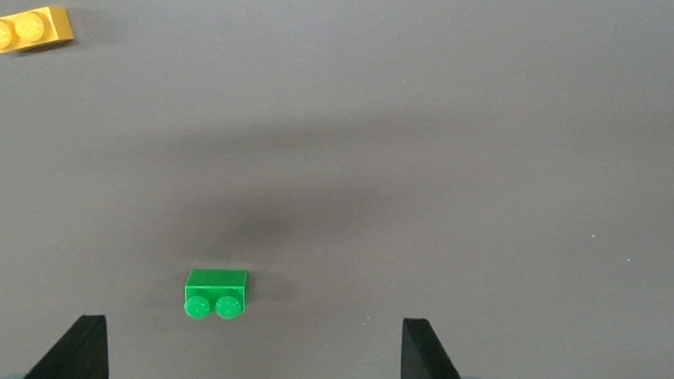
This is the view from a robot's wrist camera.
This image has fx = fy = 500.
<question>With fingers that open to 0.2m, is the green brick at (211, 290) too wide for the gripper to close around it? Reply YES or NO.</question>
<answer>NO.</answer>
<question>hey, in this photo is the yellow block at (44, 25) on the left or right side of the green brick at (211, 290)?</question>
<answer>left</answer>
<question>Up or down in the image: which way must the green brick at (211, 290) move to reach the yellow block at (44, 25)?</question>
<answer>up</answer>
